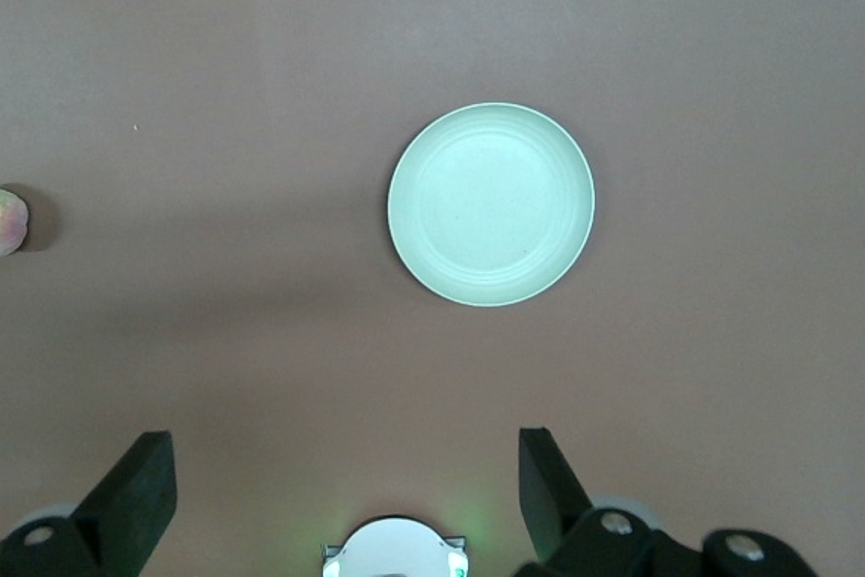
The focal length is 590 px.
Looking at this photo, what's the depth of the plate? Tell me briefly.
The depth is 64.8 cm.

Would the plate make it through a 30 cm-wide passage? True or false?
True

